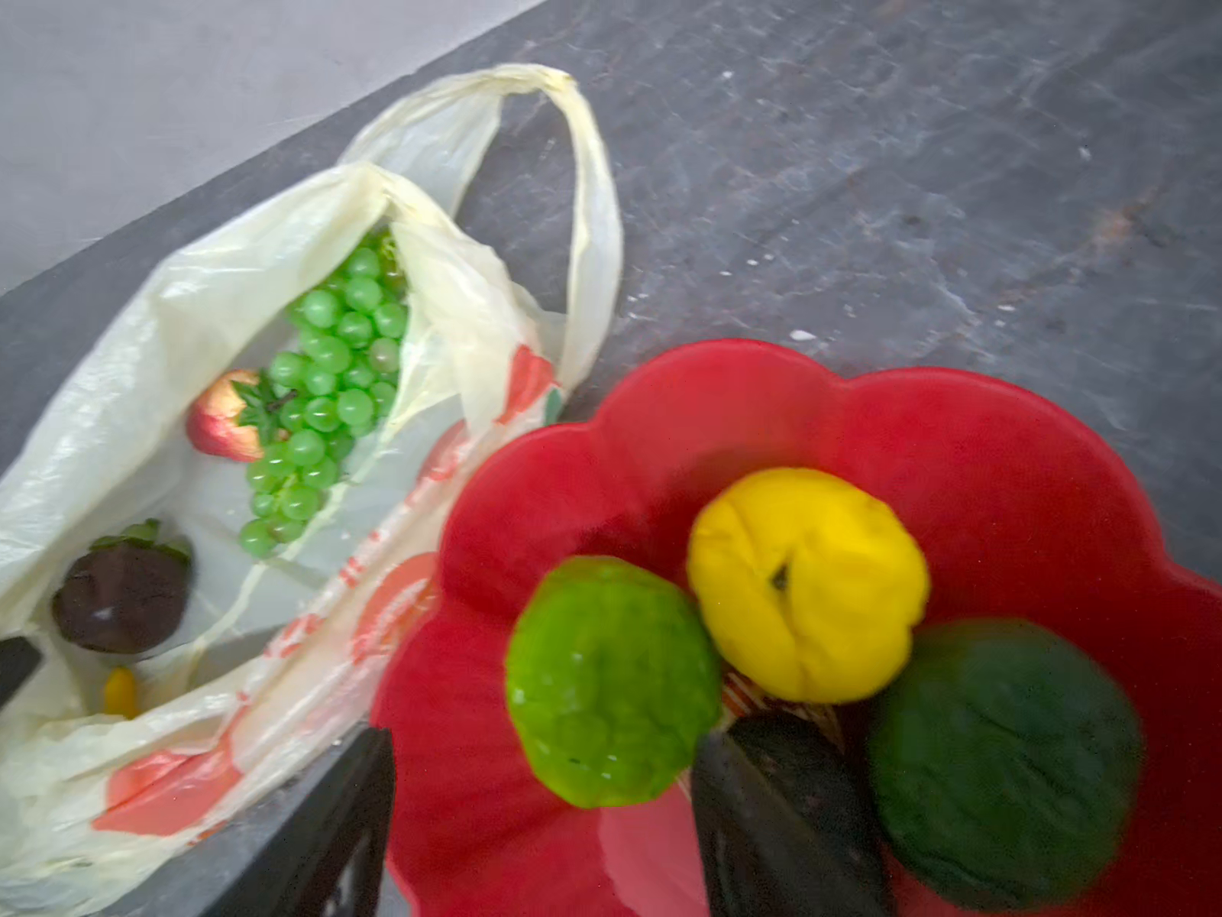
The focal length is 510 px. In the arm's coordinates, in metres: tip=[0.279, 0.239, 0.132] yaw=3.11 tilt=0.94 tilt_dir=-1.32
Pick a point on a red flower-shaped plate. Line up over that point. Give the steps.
Red flower-shaped plate: pixel (1031, 476)
Spot straight below the gripper: (614, 735)
Offset right in the image ≈ 0.126 m
Offset up in the image ≈ 0.066 m
Image right, in the arm's axes = (cos(yaw), sin(yaw)) = (cos(3.11), sin(3.11)) = (-1.000, 0.032)
Image up, in the arm's axes = (-sin(yaw), cos(yaw)) = (-0.032, -1.000)
Move = offset right * image right + offset up * image up = 0.126 * (-1.000, 0.032) + 0.066 * (-0.032, -1.000) = (-0.128, -0.062) m
Goal = tip + move = (0.279, 0.239) + (-0.128, -0.062) = (0.151, 0.177) m
Distance to move = sqrt((-0.128)^2 + (-0.062)^2) = 0.142 m
Lined up already (within 0.02 m)? 0.142 >= 0.02, so no
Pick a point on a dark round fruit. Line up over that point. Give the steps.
Dark round fruit: pixel (119, 599)
Spot straight below the gripper: (614, 735)
Offset right in the image ≈ -0.270 m
Offset up in the image ≈ 0.058 m
Image right, in the arm's axes = (cos(yaw), sin(yaw)) = (cos(3.11), sin(3.11)) = (-1.000, 0.032)
Image up, in the arm's axes = (-sin(yaw), cos(yaw)) = (-0.032, -1.000)
Move = offset right * image right + offset up * image up = -0.270 * (-1.000, 0.032) + 0.058 * (-0.032, -1.000) = (0.268, -0.067) m
Goal = tip + move = (0.279, 0.239) + (0.268, -0.067) = (0.547, 0.172) m
Distance to move = sqrt(0.268^2 + (-0.067)^2) = 0.276 m
Lined up already (within 0.02 m)? 0.276 >= 0.02, so no
